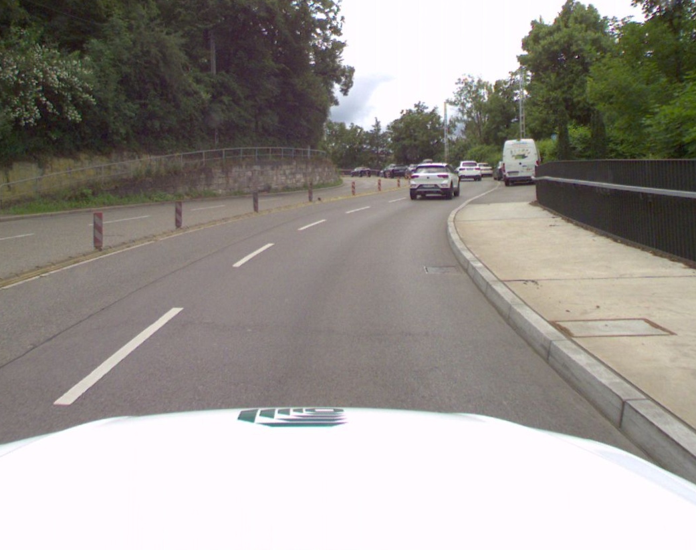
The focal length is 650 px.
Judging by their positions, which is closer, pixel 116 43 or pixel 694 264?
pixel 694 264

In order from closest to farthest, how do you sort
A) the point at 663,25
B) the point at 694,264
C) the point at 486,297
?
the point at 486,297, the point at 694,264, the point at 663,25

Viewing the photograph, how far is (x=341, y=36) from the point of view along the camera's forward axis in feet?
165

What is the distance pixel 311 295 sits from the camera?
7889mm

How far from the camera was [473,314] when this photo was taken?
7074 mm

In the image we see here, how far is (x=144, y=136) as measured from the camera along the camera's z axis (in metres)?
29.9

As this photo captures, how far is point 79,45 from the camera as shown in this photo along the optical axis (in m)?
28.5

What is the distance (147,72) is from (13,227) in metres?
14.7

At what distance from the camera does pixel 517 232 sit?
12899 millimetres

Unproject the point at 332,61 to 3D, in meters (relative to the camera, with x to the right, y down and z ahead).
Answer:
(-1.42, -18.21, 54.20)

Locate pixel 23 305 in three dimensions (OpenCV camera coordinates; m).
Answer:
(-3.66, 0.34, 7.10)

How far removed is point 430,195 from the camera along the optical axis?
31371 millimetres

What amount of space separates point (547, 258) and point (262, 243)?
5632 millimetres

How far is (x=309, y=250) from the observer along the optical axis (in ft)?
39.3

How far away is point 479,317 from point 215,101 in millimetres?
31635

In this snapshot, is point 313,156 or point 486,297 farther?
point 313,156

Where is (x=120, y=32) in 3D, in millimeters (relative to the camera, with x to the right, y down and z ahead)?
(-10213, -10611, 26824)

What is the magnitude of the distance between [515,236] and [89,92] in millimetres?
19524

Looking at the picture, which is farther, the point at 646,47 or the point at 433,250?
the point at 646,47

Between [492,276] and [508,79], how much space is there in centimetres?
6634

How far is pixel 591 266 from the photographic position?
345 inches

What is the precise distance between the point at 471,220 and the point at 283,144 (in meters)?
30.9

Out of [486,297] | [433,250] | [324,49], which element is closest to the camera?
[486,297]
